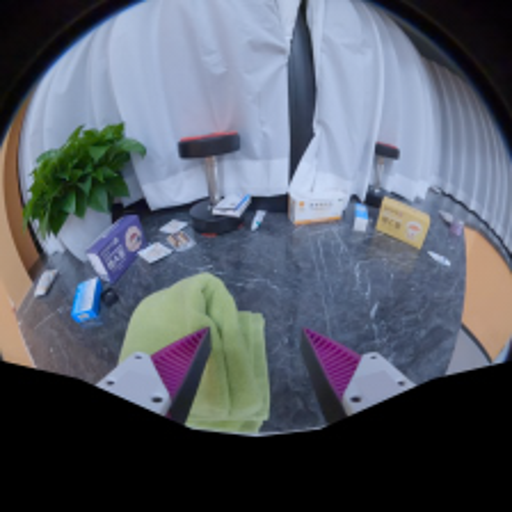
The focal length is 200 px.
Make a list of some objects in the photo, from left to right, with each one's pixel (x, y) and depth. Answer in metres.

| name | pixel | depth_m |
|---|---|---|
| purple box | [117, 248] | 0.399 |
| white card | [154, 252] | 0.475 |
| white card | [174, 225] | 0.589 |
| black round stool | [209, 147] | 0.402 |
| green towel | [234, 389] | 0.183 |
| white orange box | [302, 211] | 0.549 |
| white blue small box | [360, 211] | 0.549 |
| black round stool | [376, 195] | 0.685 |
| yellow box | [403, 222] | 0.466 |

